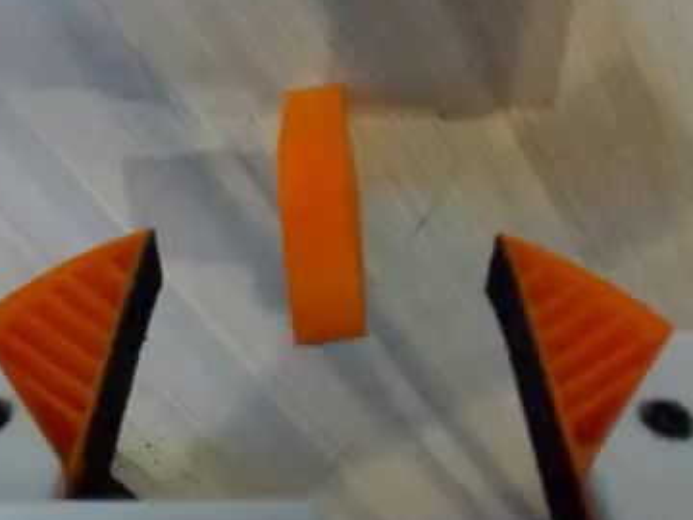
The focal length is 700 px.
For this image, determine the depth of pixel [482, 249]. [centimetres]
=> 27.8 cm
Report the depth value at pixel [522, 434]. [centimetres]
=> 33.3 cm
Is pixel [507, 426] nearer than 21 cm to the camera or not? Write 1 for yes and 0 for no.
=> 0
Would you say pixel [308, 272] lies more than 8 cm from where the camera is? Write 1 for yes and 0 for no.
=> 1
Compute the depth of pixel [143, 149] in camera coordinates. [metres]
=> 0.253 m
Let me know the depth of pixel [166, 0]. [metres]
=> 0.225 m
